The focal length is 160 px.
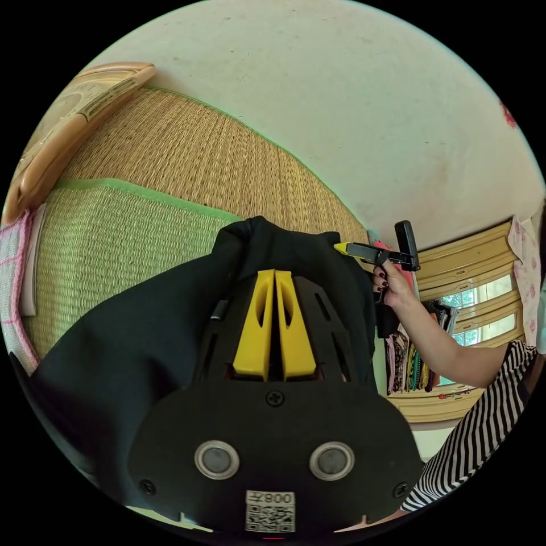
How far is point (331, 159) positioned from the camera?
34.1cm

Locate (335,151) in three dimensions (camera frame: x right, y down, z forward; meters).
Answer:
(0.147, -0.317, 0.314)

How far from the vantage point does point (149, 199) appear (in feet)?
0.365

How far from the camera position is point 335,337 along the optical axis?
0.074 meters

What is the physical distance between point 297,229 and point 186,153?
0.691ft

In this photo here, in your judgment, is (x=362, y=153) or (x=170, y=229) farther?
(x=362, y=153)

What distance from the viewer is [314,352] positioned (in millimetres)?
68

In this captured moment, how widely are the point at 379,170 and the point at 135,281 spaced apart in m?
0.591

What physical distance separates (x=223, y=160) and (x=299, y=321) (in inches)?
9.09

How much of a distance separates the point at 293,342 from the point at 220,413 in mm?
45

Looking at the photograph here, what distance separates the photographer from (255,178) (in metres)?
0.223

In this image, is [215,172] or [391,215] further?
[391,215]

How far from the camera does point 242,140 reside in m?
0.219

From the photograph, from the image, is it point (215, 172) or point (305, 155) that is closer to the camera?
point (215, 172)

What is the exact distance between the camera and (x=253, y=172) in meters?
0.222

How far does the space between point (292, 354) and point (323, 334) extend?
19 millimetres

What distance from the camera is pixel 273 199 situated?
0.243m

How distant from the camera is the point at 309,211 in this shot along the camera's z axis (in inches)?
12.51

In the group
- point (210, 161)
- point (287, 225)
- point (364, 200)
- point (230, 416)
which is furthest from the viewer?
point (364, 200)

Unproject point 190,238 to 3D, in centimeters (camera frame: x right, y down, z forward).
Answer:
(-8.4, -3.7, 14.0)

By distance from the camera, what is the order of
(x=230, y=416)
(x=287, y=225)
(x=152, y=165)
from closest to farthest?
(x=230, y=416) → (x=152, y=165) → (x=287, y=225)

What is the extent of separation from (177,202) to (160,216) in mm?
25

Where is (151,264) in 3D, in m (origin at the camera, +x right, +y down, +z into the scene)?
(-0.107, -0.011, 0.110)
